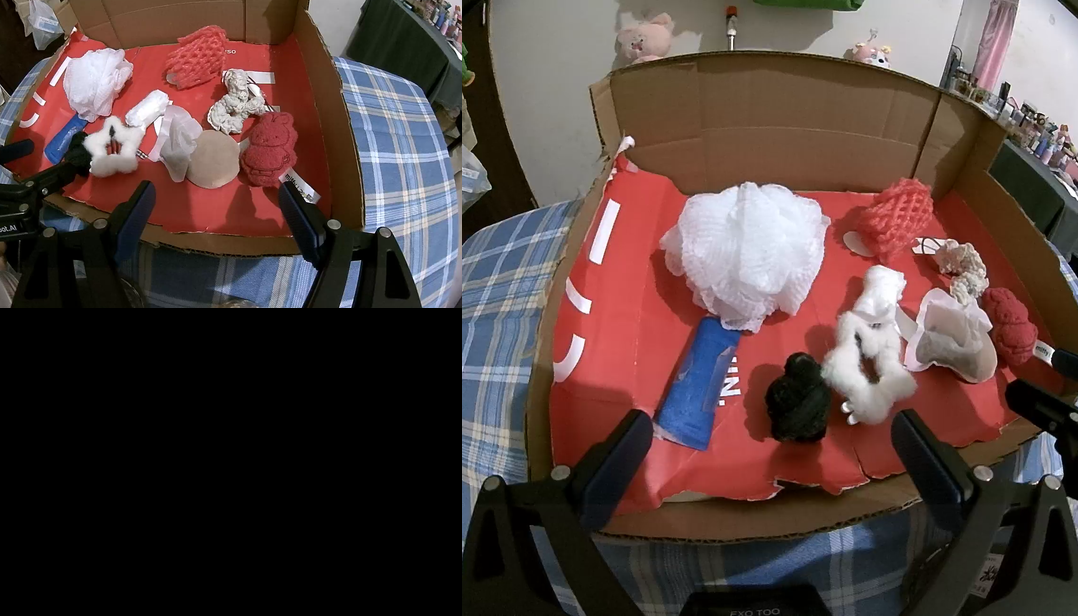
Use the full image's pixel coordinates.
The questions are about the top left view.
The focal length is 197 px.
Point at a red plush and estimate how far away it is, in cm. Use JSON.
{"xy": [270, 148], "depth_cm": 14.6}
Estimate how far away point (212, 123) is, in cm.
18.0
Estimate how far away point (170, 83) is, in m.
0.233
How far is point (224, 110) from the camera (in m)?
0.180
